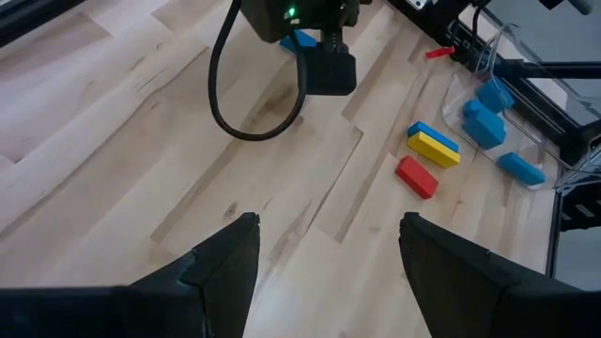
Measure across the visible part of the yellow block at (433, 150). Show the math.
Actual size ≈ 8.0 cm
Edges: (411, 137), (457, 164)
Size in the image = √((457 − 411)² + (164 − 137)²) = 53 px
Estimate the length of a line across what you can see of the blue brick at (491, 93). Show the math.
Actual size ≈ 5.5 cm
Edges: (484, 83), (503, 108)
Size in the image = √((503 − 484)² + (108 − 83)²) = 31 px
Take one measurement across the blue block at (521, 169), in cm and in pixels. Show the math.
Actual size ≈ 8.2 cm
Edges: (501, 155), (540, 183)
Size in the image = √((540 − 501)² + (183 − 155)²) = 48 px
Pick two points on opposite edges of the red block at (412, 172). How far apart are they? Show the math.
Actual size ≈ 6.4 cm
Edges: (400, 162), (434, 193)
Size in the image = √((434 − 400)² + (193 − 162)²) = 46 px
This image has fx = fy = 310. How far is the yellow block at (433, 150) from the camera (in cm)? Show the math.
Distance from the camera = focal length × actual size / size in the image = 310 × 8.0 / 53 = 46.8 cm
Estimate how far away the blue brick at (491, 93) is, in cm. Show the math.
Distance from the camera = focal length × actual size / size in the image = 310 × 5.5 / 31 = 55.0 cm
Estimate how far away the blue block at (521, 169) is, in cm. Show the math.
Distance from the camera = focal length × actual size / size in the image = 310 × 8.2 / 48 = 53.0 cm
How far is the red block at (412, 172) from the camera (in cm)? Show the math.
Distance from the camera = focal length × actual size / size in the image = 310 × 6.4 / 46 = 43.1 cm
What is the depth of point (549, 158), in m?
0.57
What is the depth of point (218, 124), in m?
0.35
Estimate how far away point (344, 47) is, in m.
0.32
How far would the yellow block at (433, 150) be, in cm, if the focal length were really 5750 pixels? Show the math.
Distance from the camera = focal length × actual size / size in the image = 5750 × 8.0 / 53 = 867.9 cm
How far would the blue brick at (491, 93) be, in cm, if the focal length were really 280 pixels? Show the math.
Distance from the camera = focal length × actual size / size in the image = 280 × 5.5 / 31 = 49.7 cm
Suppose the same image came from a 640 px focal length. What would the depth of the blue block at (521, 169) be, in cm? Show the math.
Distance from the camera = focal length × actual size / size in the image = 640 × 8.2 / 48 = 109.3 cm
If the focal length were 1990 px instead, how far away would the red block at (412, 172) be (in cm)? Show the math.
Distance from the camera = focal length × actual size / size in the image = 1990 × 6.4 / 46 = 276.9 cm
